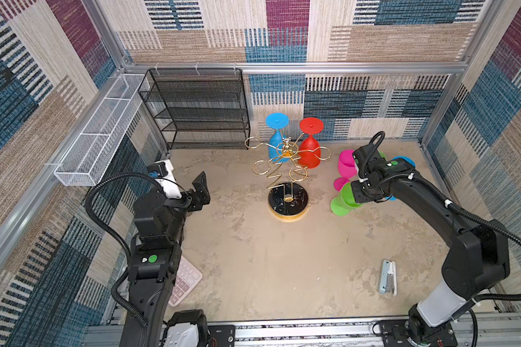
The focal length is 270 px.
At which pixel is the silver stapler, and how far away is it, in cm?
(388, 270), 84.6 cm
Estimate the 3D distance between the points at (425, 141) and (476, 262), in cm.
89.9
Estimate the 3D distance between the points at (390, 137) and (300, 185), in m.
0.526
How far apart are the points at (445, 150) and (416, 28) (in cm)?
50.5
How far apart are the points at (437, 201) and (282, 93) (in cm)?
72.9
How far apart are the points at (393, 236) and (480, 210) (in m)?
0.304
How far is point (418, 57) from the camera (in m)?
0.961
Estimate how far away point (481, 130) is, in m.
0.911
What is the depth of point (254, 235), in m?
0.947
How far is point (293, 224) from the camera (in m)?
0.981
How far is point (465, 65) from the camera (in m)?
0.942
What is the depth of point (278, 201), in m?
1.010
